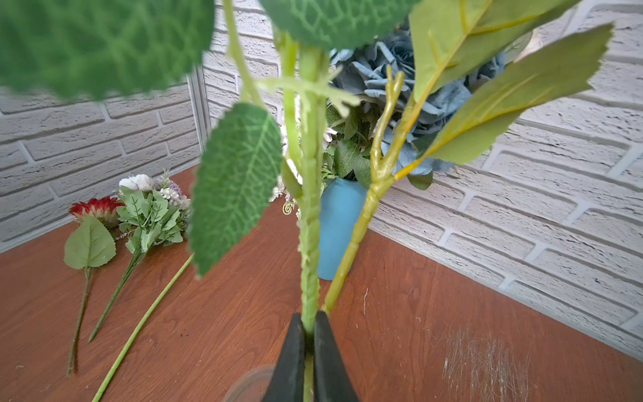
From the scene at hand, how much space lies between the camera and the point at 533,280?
453mm

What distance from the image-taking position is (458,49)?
10.5cm

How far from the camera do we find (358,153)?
27.1 centimetres

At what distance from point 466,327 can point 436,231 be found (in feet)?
0.60

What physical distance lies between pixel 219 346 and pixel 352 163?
32.1 centimetres

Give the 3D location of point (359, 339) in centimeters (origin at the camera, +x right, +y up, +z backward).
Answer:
(8.4, -22.0, -36.9)

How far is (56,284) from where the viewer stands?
389 mm

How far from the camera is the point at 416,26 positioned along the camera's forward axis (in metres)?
0.11

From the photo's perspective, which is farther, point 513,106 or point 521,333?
point 521,333

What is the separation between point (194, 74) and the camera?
67.3cm

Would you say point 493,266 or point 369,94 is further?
point 493,266

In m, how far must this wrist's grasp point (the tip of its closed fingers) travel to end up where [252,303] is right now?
0.34

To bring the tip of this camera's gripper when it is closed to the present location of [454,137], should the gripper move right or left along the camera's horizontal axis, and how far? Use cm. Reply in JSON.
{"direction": "right", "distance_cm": 8.4}

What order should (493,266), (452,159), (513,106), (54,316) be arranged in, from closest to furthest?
(513,106), (452,159), (54,316), (493,266)

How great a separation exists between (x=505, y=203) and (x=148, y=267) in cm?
68.9

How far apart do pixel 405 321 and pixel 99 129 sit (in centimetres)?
78.4

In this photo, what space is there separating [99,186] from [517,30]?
31.86 inches

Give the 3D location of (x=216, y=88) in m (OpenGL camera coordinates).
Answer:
(-0.281, 0.310, -0.695)

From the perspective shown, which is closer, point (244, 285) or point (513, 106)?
point (513, 106)

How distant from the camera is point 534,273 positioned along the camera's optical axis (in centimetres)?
44.7

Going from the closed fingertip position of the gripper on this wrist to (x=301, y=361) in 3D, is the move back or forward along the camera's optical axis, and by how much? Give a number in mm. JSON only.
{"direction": "back", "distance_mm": 27}

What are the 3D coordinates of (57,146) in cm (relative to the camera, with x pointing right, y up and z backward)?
(-55.1, 10.2, -49.7)

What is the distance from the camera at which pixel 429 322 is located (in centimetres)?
40.3

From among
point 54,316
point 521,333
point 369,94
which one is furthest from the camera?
point 521,333

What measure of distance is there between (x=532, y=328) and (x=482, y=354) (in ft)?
0.43

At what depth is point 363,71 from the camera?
0.17 m

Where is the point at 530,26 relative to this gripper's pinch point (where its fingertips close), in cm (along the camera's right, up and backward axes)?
(10.5, 12.4, -1.1)
